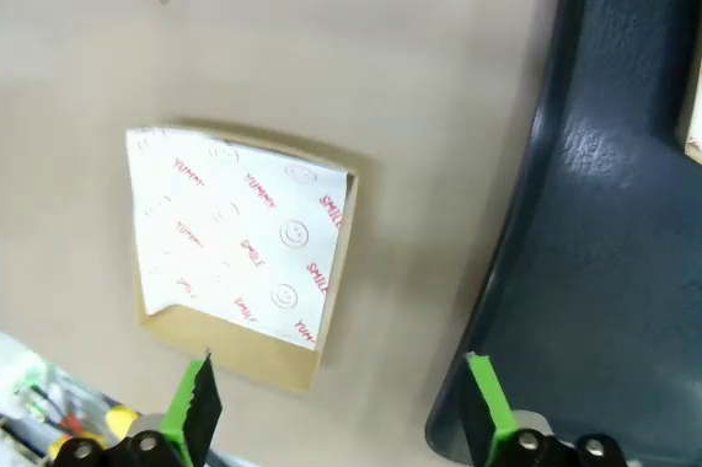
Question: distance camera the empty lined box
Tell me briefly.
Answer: Depth: 28.1 centimeters.

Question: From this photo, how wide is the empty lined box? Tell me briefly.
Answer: 13.3 centimeters wide.

